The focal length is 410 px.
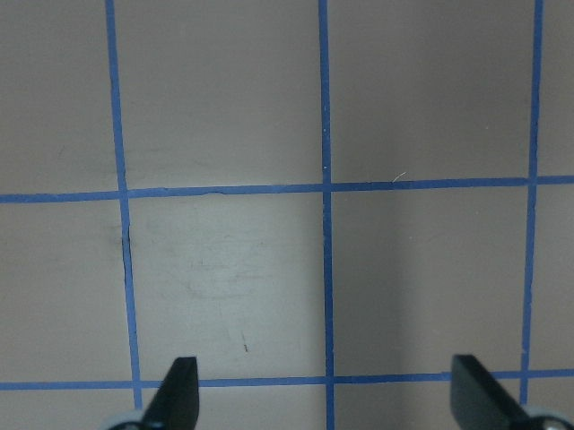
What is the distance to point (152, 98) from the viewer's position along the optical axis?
478 mm

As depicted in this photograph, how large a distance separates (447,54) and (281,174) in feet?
0.763

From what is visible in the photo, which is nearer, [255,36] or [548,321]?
[255,36]

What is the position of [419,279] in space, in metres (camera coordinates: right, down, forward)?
(0.154, 0.078, 0.499)

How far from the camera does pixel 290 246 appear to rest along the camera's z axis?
1.628ft

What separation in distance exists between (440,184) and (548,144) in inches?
5.17

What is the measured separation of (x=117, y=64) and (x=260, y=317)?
34.1 cm

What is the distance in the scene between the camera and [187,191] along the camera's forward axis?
490 millimetres

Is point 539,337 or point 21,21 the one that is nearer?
point 21,21

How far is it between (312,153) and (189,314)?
24.5cm

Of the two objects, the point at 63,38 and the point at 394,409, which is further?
the point at 394,409

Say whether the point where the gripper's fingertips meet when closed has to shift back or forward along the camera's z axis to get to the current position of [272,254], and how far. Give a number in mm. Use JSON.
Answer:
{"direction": "forward", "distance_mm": 337}

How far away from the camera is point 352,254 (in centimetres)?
49.7

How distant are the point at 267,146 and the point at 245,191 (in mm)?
59

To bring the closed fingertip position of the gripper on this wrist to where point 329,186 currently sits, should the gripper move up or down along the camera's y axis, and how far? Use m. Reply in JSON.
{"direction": "up", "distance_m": 0.091}

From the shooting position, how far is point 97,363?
1.686 ft

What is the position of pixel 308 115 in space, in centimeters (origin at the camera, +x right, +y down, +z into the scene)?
(2.1, -11.5, 47.9)

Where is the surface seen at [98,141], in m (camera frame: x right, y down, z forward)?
(-0.225, -0.085, 0.484)

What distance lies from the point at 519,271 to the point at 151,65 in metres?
0.496

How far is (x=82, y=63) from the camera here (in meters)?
0.474

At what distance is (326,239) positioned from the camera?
0.495 m

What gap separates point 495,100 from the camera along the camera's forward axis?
475mm

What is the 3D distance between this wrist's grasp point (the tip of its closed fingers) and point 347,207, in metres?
0.341

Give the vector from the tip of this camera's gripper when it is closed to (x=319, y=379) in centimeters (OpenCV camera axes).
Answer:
(2.4, 14.6, 35.4)

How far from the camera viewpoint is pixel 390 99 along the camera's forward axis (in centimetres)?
47.7
